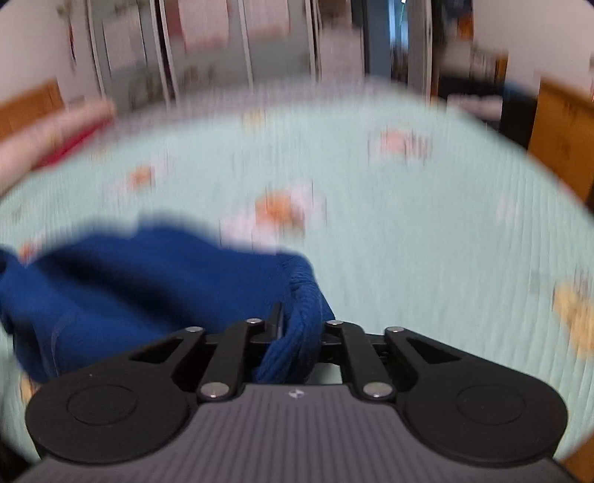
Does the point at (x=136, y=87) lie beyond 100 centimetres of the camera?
Yes

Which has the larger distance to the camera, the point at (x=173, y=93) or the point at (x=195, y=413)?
The point at (x=173, y=93)

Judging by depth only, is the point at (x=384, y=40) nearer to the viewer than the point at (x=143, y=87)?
No

